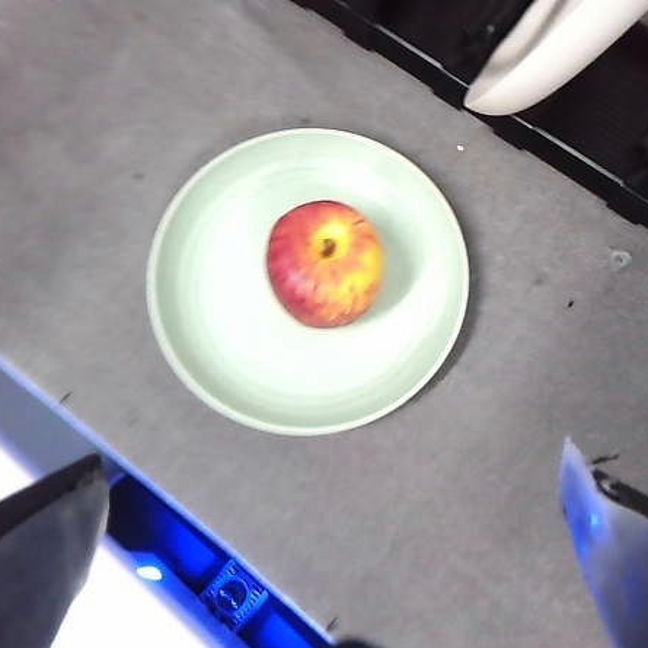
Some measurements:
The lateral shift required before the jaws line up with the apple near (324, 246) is 9 millimeters left.
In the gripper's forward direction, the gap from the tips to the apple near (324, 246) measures 241 millimeters.
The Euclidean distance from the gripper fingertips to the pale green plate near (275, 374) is 287 millimeters.
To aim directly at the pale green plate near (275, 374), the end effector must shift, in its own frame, down.
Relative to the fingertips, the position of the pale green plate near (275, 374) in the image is higher.
